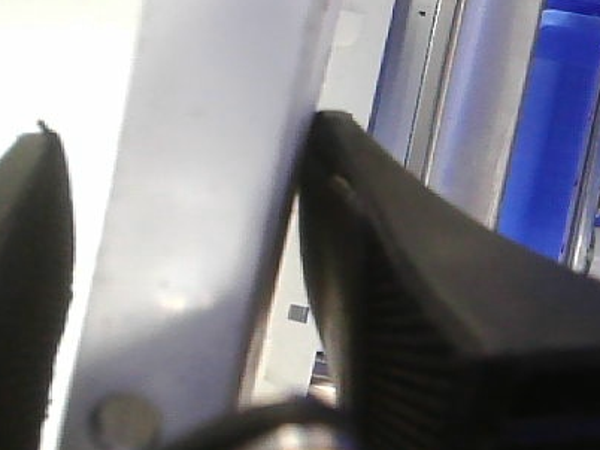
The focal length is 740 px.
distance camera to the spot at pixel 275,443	6.4 cm
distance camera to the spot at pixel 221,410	9.0 cm
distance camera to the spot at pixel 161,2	9.2 cm
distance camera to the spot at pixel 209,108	9.3 cm
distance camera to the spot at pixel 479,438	6.1 cm
